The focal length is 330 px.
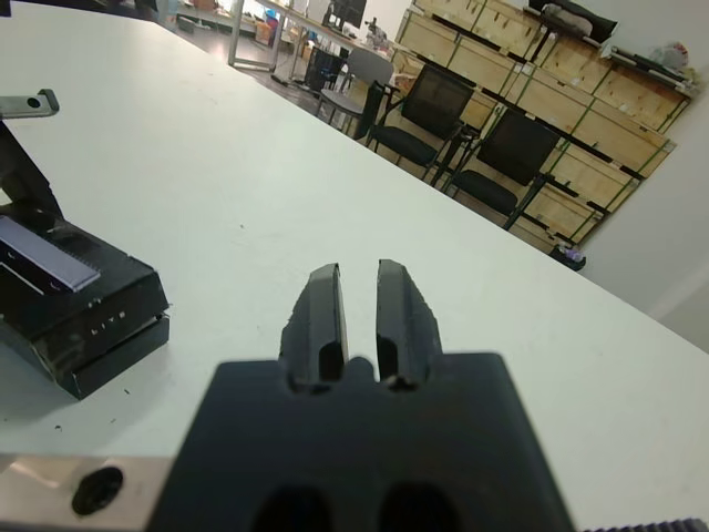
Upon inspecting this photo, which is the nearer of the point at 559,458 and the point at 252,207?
the point at 559,458

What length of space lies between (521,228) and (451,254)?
2.702m

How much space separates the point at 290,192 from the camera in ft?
1.258

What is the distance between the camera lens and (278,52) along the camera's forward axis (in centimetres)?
412.5

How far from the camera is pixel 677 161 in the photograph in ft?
7.309

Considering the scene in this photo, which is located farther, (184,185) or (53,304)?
(184,185)

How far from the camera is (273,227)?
317mm

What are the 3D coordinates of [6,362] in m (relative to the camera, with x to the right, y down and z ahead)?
(-0.169, 0.037, 0.148)

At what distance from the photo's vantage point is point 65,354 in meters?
0.133

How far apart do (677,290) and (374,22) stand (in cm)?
371.1

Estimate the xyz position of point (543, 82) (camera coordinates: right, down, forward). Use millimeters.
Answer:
(1345, -1532, 2478)

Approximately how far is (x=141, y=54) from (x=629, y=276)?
3006 millimetres

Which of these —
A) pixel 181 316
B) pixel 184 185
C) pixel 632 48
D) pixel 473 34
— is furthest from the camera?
pixel 473 34

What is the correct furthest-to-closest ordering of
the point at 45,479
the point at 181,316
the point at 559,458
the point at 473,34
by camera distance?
the point at 473,34 > the point at 559,458 > the point at 181,316 > the point at 45,479

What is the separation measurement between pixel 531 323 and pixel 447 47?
10.757ft

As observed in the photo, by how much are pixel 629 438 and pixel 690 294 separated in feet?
8.813

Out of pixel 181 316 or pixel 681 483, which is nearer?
pixel 181 316

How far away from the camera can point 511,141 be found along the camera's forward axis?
244.9cm

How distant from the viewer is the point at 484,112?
280.0cm

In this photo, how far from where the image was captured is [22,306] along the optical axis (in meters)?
0.126

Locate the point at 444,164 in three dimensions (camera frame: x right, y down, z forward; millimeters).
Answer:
(608, -927, 2544)

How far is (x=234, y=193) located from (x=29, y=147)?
164mm

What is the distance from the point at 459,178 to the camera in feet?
7.829
